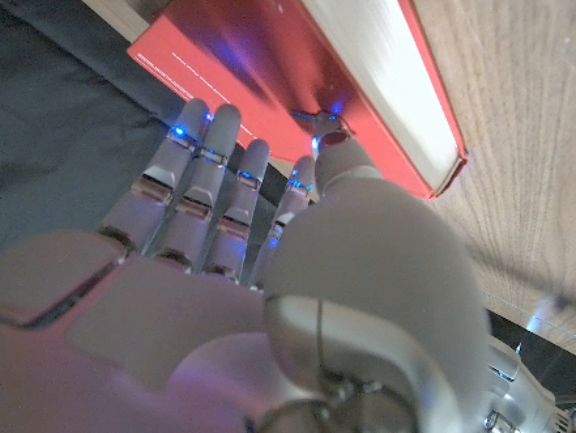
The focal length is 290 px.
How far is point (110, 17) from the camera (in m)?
0.33
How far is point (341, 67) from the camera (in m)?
0.11
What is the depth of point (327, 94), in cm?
13.6
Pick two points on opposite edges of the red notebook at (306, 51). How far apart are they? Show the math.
True span ≈ 15.0 cm
Endpoints: (160, 12), (442, 89)
Apparent span = √((442 - 160)² + (89 - 12)²) = 292 px
